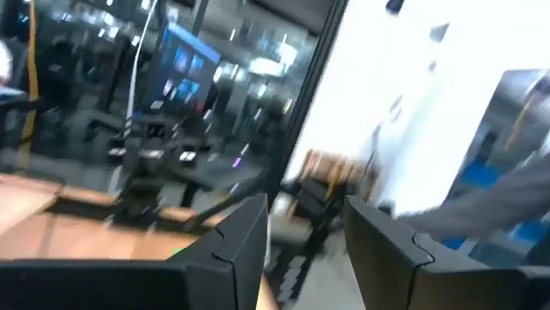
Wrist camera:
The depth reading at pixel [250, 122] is 9.2 feet.
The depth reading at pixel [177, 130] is 2.2 feet.
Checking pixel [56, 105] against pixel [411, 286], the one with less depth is pixel [411, 286].
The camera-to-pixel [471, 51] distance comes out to 8.1 feet.
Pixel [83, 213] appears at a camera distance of 2.4 feet.
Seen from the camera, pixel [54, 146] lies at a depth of 7.6 feet.
